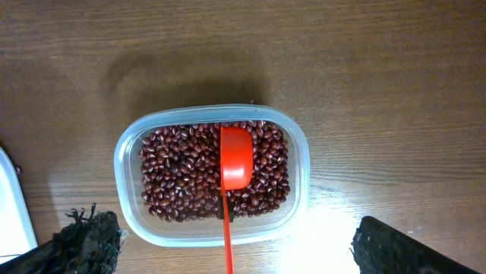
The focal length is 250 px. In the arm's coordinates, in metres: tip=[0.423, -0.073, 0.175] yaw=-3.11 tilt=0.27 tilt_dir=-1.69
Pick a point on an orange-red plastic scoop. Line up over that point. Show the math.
Orange-red plastic scoop: pixel (237, 144)
Where the gripper would land: (235, 157)
Offset right in the image ≈ 0.001 m
Offset up in the image ≈ 0.009 m
Image right, in the arm's axes = (cos(yaw), sin(yaw)) = (cos(-3.11), sin(-3.11)) = (-1.000, -0.032)
Image up, in the arm's axes = (-sin(yaw), cos(yaw)) = (0.032, -1.000)
Move = offset right × image right + offset up × image up = 0.001 × (-1.000, -0.032) + 0.009 × (0.032, -1.000) = (-0.001, -0.009) m
Goal = tip + move = (0.423, -0.073) + (-0.001, -0.009) = (0.422, -0.082) m
Length of the move = √((-0.001)² + (-0.009)²) = 0.009 m
Lined up before moving (within 0.02 m)? 0.009 < 0.02, so yes
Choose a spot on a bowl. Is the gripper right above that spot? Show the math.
Bowl: pixel (198, 233)
Where the gripper would land: (235, 157)
Offset right in the image ≈ -0.033 m
Offset up in the image ≈ -0.074 m
Image right, in the arm's axes = (cos(yaw), sin(yaw)) = (cos(-3.11), sin(-3.11)) = (-1.000, -0.032)
Image up, in the arm's axes = (-sin(yaw), cos(yaw)) = (0.032, -1.000)
Move = offset right × image right + offset up × image up = -0.033 × (-1.000, -0.032) + (-0.074) × (0.032, -1.000) = (0.031, 0.075) m
Goal = tip + move = (0.423, -0.073) + (0.031, 0.075) = (0.454, 0.002) m
Length of the move = √(0.031² + 0.075²) = 0.081 m
Lined up (within 0.02 m)? 0.081 ≥ 0.02, so no
